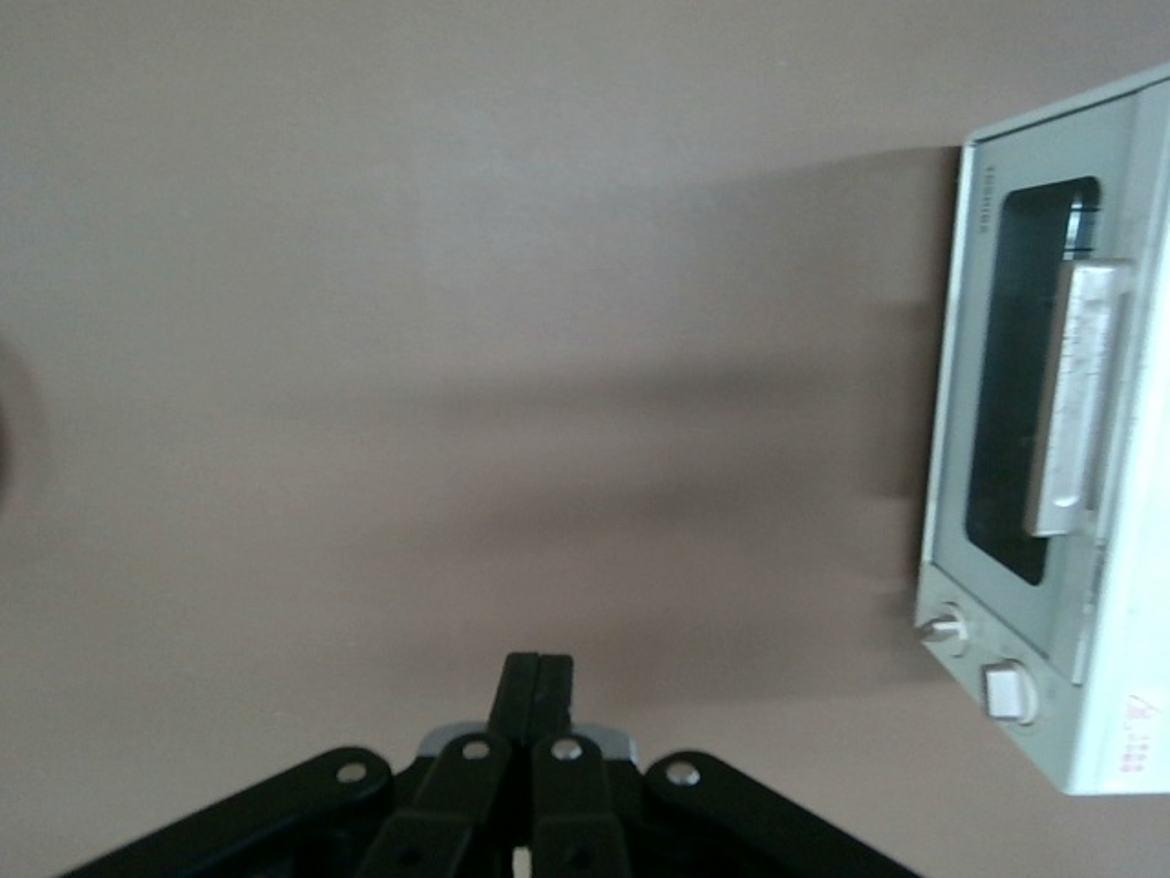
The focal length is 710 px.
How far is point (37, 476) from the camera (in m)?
0.520
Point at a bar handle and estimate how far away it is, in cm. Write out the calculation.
Position in the image: (1074, 396)
Edge pixels: (1051, 537), (1097, 259)
Size in pixels = √((1097 − 1051)² + (537 − 259)²) = 282 px
Actual size ≈ 13.5 cm
Depth = focal length × actual size / size in pixels = 710 × 13.5 / 282 = 34.0 cm
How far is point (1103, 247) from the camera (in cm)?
33.8
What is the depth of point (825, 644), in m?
0.574
